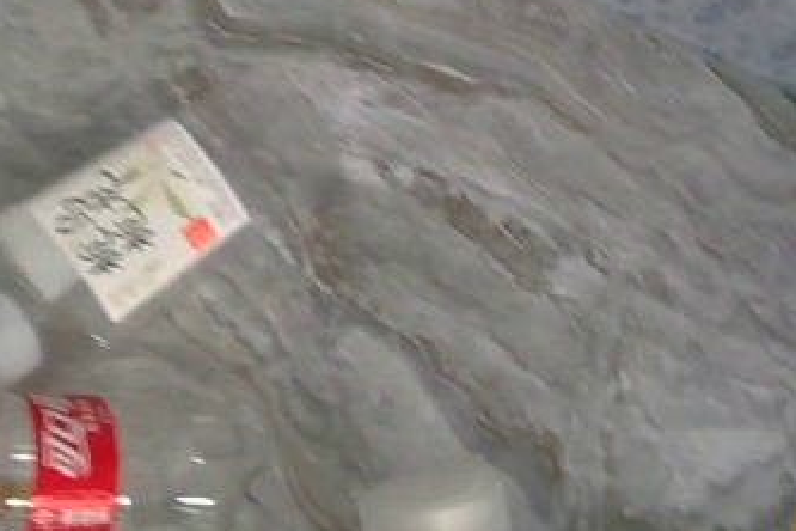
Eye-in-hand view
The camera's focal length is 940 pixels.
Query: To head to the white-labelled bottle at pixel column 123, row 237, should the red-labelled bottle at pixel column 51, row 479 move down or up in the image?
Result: up
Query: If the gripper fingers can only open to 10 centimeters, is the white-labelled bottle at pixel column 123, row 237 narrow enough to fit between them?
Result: Yes.
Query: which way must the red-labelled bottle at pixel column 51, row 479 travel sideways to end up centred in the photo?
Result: right
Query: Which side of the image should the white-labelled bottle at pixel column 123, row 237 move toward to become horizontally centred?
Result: right
